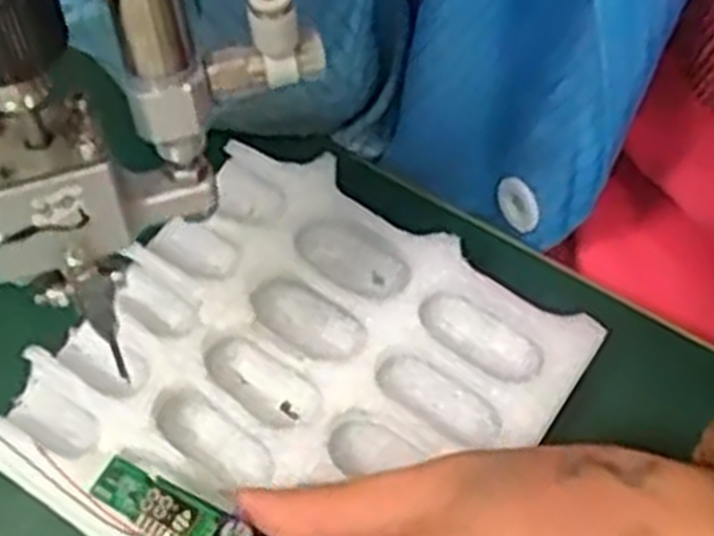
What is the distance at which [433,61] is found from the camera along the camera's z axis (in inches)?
12.03

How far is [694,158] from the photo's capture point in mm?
337

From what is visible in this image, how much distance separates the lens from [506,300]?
12.05 inches

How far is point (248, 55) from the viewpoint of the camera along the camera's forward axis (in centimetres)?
19.8

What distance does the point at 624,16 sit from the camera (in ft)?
0.848

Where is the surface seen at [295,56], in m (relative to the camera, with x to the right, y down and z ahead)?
(-0.012, -0.039, 0.199)

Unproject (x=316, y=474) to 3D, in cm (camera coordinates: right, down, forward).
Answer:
(-1.1, 5.7, 29.5)

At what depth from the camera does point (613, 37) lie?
26.3 centimetres

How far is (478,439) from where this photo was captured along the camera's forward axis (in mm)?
303

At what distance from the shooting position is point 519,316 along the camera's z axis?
30.5cm

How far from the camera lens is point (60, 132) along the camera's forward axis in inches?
8.01

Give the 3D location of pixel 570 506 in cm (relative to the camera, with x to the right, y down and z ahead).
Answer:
(4.6, 5.1, 22.8)
